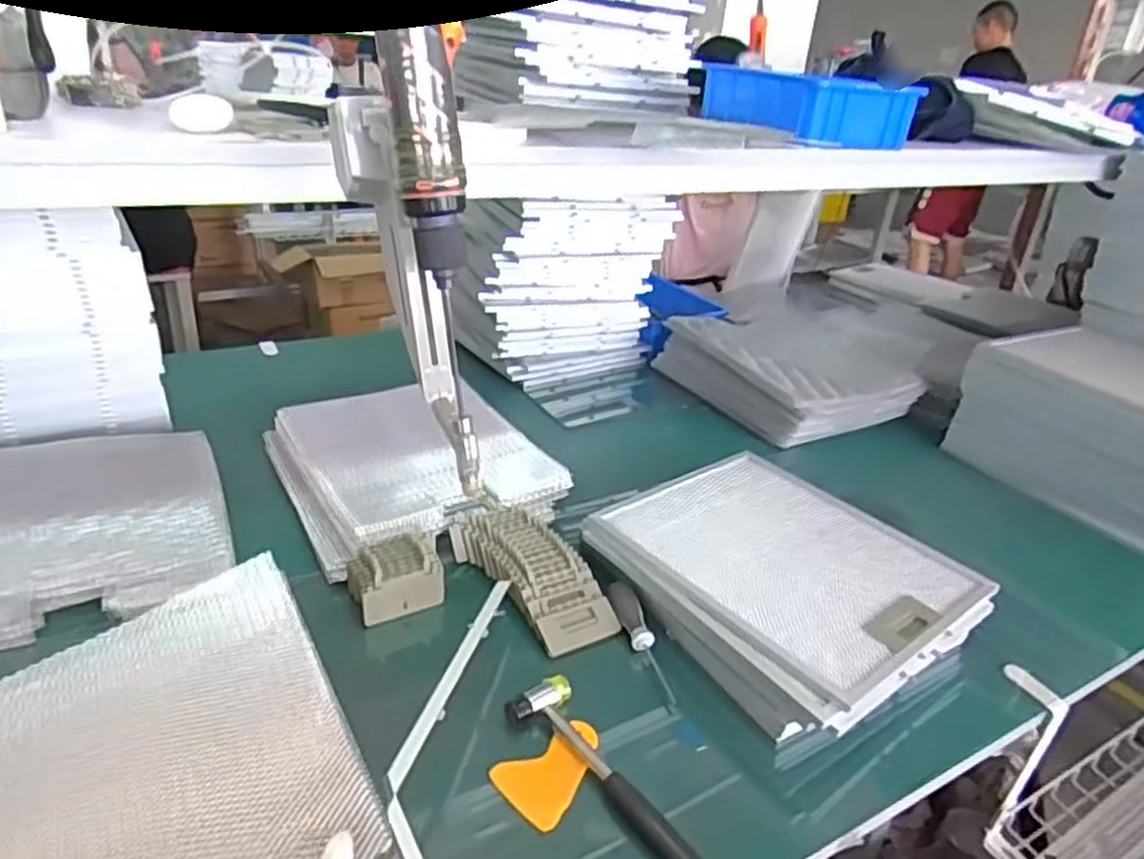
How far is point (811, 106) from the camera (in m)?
0.932
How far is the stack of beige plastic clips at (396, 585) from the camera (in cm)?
81.2
